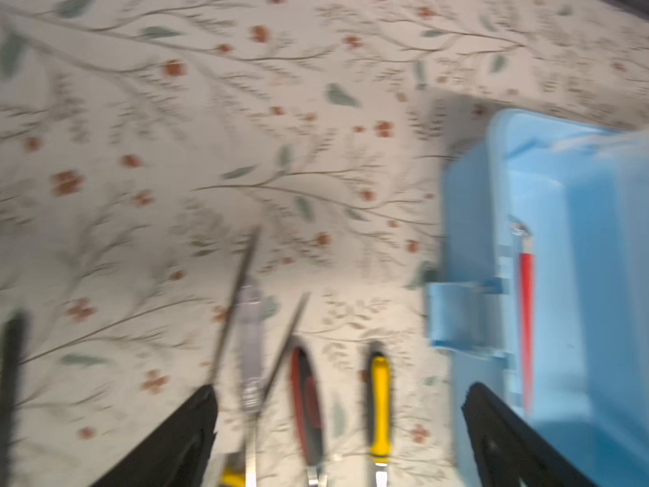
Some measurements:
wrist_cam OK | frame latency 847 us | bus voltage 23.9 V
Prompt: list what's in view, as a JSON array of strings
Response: ["plastic box", "slim tool inside the box", "several handheld tools", "thin dark sticks", "floral fabric", "gripper fingers"]

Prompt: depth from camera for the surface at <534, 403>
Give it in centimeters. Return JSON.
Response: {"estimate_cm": 22.6}

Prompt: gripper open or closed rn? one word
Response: Open

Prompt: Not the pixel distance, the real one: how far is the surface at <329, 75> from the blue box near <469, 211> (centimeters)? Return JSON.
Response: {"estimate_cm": 16.0}

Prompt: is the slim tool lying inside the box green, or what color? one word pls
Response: Red

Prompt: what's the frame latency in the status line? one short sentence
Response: The frame latency is 847 us.

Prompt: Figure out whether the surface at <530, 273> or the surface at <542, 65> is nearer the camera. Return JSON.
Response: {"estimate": "surface at <530, 273>"}

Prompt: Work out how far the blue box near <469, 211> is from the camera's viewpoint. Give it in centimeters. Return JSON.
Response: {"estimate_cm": 19.9}

